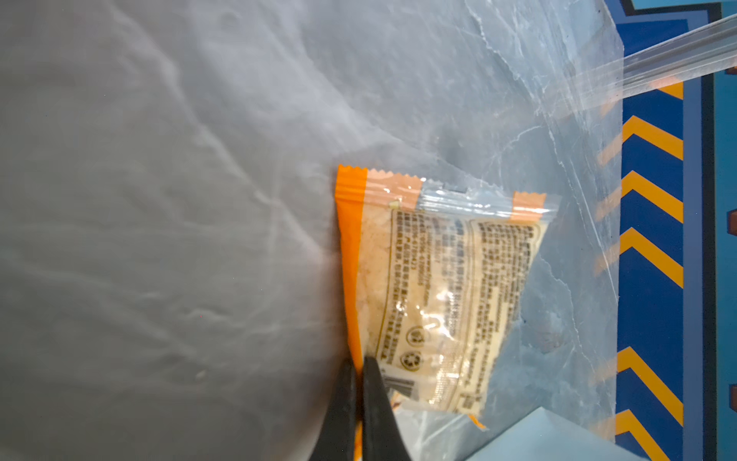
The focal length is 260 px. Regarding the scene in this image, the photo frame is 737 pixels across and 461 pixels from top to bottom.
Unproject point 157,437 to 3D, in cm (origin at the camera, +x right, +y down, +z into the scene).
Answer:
(-5.2, 5.1, 6.7)

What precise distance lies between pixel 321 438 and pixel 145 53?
9.9 cm

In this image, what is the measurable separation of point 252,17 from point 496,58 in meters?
0.15

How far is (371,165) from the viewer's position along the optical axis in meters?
0.11

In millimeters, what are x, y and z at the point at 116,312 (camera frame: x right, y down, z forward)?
(-59, 19, 62)

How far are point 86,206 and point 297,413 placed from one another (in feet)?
0.27

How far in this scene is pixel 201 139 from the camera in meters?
0.07

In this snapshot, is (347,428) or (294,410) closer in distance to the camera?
(347,428)

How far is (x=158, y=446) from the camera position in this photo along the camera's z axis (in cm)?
6.7

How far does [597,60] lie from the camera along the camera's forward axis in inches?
11.31

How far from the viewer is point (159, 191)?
6.7cm

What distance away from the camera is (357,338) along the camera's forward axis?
0.09 metres

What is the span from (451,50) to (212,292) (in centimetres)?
15.2

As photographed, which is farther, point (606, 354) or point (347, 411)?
point (606, 354)

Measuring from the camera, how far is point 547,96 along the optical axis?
20.8 cm

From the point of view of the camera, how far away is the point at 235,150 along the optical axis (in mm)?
77

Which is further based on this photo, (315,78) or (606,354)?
(606,354)
